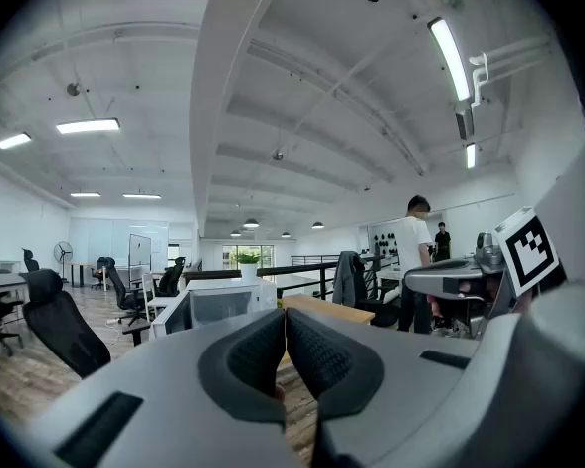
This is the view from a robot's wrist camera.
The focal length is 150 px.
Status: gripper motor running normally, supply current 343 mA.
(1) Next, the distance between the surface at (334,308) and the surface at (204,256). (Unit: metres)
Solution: 6.66 metres.
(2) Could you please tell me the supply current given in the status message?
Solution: The supply current is 343 mA.
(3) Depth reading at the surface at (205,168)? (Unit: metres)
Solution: 1.63 metres.
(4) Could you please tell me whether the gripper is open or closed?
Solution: The gripper appears to be closed, with its two dark fingers meeting in the middle.
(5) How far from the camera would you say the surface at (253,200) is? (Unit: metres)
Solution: 6.57 metres.
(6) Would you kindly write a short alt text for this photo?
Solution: A wide-angle view past a gripper's dark fingers into a bright, white-walled office with desks, chairs and people.
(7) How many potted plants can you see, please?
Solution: One potted plant.
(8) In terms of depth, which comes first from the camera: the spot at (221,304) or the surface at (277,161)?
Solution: The spot at (221,304).
